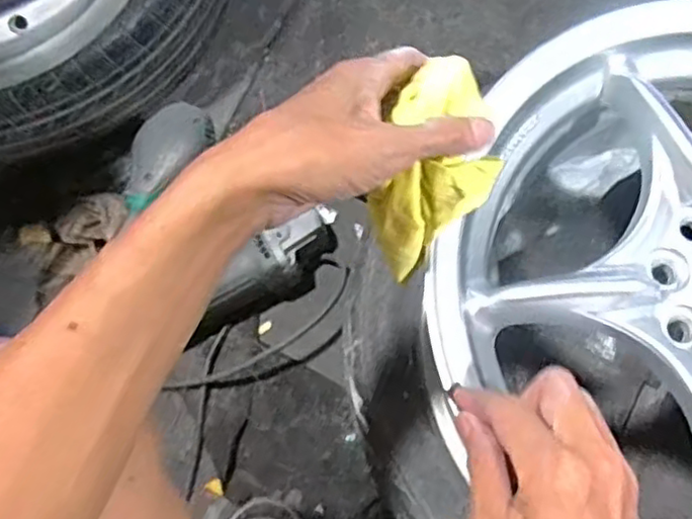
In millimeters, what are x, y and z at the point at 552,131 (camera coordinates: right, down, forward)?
(152, -94, 479)

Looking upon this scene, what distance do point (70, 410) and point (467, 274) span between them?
239 mm

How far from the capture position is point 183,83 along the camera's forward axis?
0.838 meters

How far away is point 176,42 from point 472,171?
0.503 metres

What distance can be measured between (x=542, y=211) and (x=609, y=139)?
89 mm

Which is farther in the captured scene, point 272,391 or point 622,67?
point 272,391

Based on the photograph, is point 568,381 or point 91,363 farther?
point 568,381

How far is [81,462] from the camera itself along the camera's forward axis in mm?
298

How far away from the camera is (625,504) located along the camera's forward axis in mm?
297

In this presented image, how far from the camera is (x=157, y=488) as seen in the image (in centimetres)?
36.3

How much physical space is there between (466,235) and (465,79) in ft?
0.370

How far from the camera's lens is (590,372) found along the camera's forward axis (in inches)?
27.72

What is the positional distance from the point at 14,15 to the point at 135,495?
1.744 ft

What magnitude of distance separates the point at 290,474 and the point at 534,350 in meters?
0.283

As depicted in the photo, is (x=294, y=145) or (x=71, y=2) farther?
(x=71, y=2)

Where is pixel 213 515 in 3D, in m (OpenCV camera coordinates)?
(-0.126, 0.252, 0.725)

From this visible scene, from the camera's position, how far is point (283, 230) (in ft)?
2.378

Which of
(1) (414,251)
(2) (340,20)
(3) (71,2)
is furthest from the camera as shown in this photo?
(2) (340,20)

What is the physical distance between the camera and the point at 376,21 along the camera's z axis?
0.833 meters

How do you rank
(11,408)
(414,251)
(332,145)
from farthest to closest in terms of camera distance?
(414,251) > (332,145) > (11,408)

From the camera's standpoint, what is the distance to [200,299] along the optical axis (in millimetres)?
331

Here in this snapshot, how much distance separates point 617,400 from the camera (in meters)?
0.694

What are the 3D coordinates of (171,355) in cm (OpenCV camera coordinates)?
(-7.6, 4.2, 32.2)
